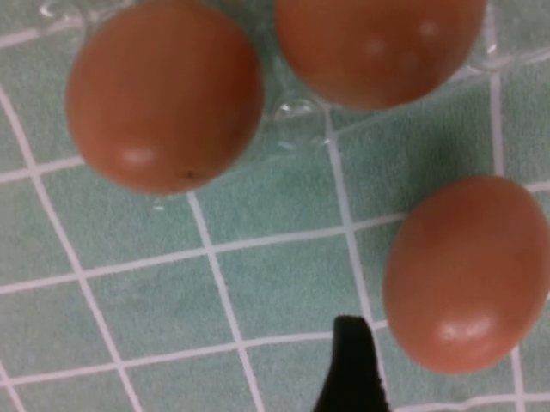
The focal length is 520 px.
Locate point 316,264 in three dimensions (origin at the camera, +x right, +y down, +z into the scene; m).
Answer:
(0.019, 0.020, 0.196)

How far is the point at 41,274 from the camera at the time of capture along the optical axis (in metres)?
0.20

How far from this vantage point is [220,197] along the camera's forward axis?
18.7 centimetres

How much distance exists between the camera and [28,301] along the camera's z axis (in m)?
0.21

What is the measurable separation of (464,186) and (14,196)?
155 millimetres

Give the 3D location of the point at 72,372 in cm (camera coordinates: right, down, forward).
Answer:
(-8.4, 6.9, 22.5)

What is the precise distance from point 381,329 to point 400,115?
0.292 ft

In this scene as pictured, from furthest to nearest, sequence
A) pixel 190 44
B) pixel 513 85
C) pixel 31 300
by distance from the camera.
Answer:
pixel 31 300, pixel 513 85, pixel 190 44

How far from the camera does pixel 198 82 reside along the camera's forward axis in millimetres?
125

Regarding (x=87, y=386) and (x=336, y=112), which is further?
(x=87, y=386)

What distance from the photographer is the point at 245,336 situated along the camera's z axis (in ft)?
0.70

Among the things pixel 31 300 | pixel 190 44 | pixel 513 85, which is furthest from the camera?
pixel 31 300

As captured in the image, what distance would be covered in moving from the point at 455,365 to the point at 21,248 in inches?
6.28

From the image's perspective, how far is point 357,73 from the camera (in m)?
0.12

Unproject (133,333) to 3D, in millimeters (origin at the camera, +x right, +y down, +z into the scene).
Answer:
(-55, 50, 215)

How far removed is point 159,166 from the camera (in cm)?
12.9

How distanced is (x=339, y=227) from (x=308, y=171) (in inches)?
0.99

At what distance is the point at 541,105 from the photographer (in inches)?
6.45

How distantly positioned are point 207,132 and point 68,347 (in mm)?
138

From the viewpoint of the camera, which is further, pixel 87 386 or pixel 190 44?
pixel 87 386

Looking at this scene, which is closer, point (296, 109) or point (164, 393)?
point (296, 109)

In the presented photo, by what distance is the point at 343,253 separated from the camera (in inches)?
7.61

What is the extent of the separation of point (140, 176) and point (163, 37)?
0.04m
